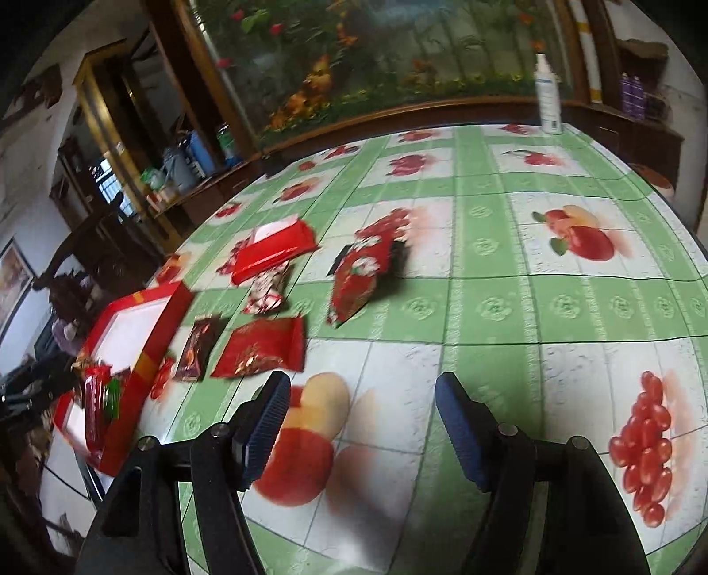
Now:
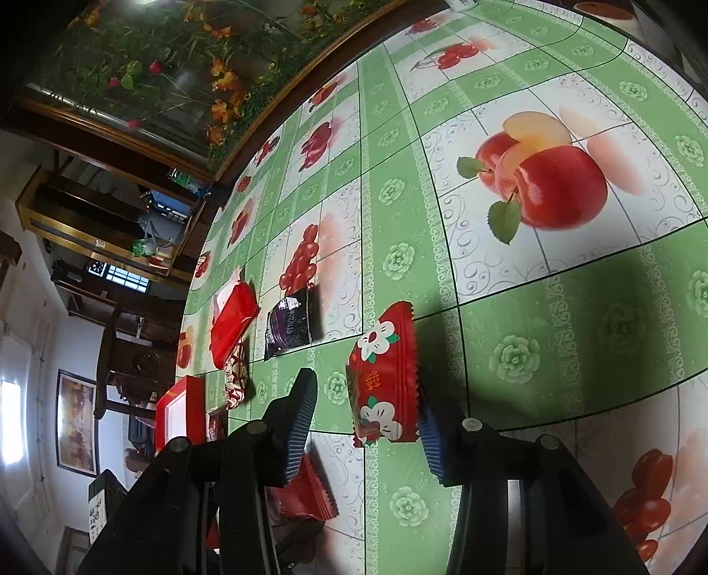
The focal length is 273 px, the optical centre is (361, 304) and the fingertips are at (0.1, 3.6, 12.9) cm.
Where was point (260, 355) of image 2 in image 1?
[312, 278]
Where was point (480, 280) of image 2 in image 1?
[543, 266]
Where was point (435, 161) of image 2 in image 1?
[517, 208]
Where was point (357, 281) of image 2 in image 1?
[448, 248]
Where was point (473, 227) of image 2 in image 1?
[540, 243]
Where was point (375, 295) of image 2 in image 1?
[463, 259]
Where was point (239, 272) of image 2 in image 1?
[297, 217]
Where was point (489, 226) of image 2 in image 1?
[550, 246]
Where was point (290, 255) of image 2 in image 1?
[372, 220]
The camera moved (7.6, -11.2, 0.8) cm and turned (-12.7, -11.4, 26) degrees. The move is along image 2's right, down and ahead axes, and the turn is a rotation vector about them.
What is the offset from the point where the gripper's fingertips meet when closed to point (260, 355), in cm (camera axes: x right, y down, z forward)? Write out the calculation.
In image 1: (312, 278)
Lens distortion: small
Without the rotation = (312, 278) rotated by (12.7, 11.4, -26) degrees = (344, 231)
Shift in y = 231 − 355 = -124 px
Pixels from centre = 231 − 304 = -73 px
Depth = (focal length × move down − pixels from centre × move ahead) / shift = (273 × (-11.2) − (-73) × 0.8) / (-124) = (-3057.6 − (-58.4)) / (-124) = -2999.2 / (-124) = 24.2 cm
Right of the camera ≈ -9.5 cm
Down from the camera ≈ 4.8 cm
From the fingertips = (right, down, depth) − fingertips = (-9.5, 4.8, 24.2) − (0.1, 3.6, 12.9) = (-9.6, 1.2, 11.3) cm
If I closed now, would that point be between the fingertips? no
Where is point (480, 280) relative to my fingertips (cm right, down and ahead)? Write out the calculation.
In image 1: (543, 266)
Lens distortion: too large to triangulate
Depth by eye ≈ 11.7 cm
Right of the camera ≈ 5.5 cm
Down from the camera ≈ -1.1 cm
From the fingertips = (right, down, depth) − fingertips = (5.5, -1.1, 11.7) − (0.1, 3.6, 12.9) = (5.4, -4.7, -1.2) cm
If I closed now, would that point be between the fingertips? no
